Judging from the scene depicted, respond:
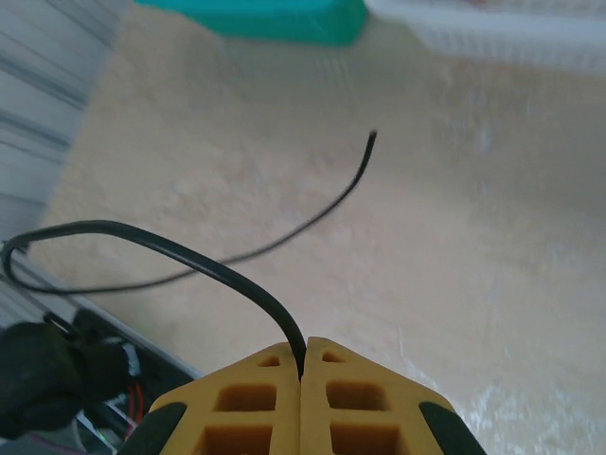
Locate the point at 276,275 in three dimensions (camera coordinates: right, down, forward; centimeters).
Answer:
(-2.4, 5.0, 37.6)

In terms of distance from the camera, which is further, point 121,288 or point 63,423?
point 121,288

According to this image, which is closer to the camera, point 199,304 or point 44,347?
point 44,347

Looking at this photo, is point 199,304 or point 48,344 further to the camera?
point 199,304

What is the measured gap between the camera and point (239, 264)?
0.40 m

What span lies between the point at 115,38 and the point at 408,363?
1.958 ft

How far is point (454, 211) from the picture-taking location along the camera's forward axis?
0.32m

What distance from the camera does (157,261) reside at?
17.42 inches

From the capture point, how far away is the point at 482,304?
29.8 centimetres

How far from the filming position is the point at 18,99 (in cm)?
53.4

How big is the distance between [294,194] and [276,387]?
321mm

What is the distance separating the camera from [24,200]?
57.9cm

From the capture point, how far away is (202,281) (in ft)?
1.35

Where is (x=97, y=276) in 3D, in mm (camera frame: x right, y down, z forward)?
(-263, 66, 479)

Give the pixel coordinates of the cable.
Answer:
(189,251)

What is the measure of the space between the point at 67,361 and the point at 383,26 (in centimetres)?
44.1

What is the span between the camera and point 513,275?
29.3cm

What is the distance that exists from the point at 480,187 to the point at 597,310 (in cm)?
12.2
